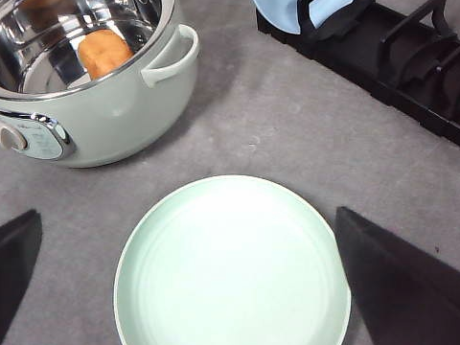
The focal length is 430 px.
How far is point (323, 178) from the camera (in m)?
0.436
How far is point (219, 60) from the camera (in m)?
0.571
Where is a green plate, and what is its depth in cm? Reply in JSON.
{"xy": [233, 268], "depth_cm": 38.9}
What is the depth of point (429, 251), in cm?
37.3
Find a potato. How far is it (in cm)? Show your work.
Location: (104, 53)
Edge pixels: (82, 64), (121, 38)
Size in pixels = √((121 − 82)² + (64 − 38)²) = 47 px
True size ≈ 5.3 cm
Depth = focal length × true size ÷ size in pixels = 430 × 5.3 ÷ 47 = 48.5 cm
